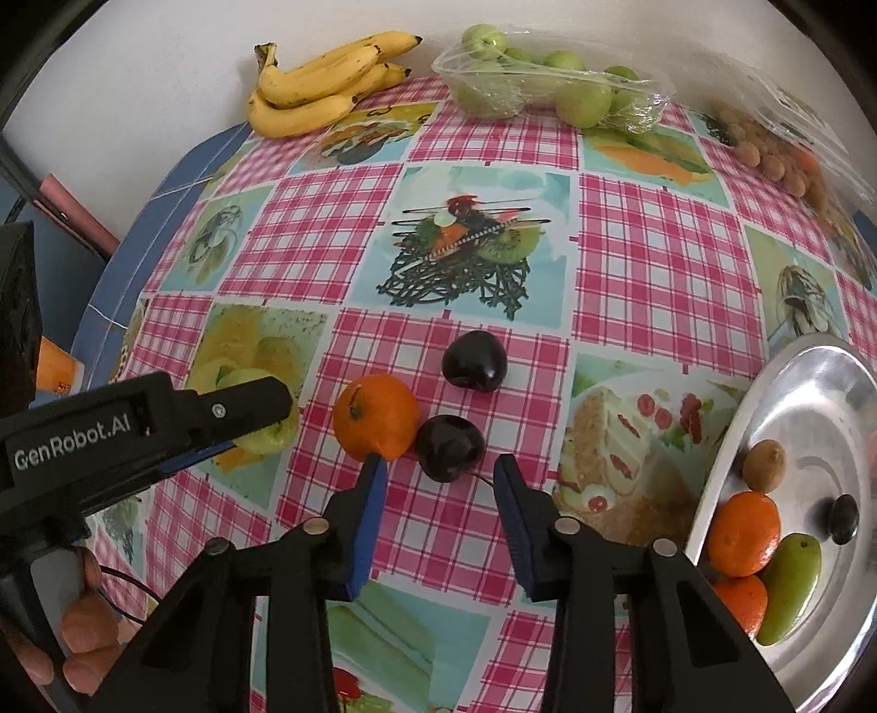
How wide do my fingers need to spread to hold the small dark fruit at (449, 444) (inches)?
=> That'd be about 1.0 inches.
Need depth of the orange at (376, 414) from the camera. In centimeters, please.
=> It's roughly 12.3 centimeters from the lens.
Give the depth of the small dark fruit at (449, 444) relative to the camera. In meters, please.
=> Maybe 0.125 meters.
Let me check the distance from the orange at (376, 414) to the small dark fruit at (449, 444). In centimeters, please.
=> Roughly 2.9 centimeters in a straight line.
